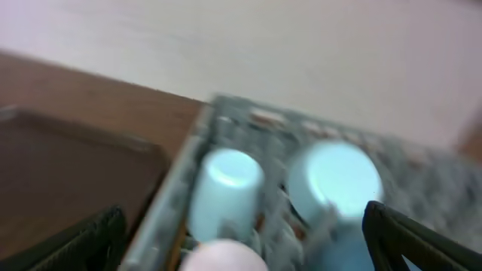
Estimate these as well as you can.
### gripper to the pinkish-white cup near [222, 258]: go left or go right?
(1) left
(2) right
1

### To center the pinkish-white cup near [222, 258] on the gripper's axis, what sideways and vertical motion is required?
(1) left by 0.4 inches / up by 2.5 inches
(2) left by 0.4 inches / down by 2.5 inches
2

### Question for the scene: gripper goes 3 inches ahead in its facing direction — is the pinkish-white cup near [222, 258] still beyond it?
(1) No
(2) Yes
1

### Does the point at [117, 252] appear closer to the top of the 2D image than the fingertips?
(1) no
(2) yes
1

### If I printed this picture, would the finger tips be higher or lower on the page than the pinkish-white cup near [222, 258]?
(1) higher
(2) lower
1

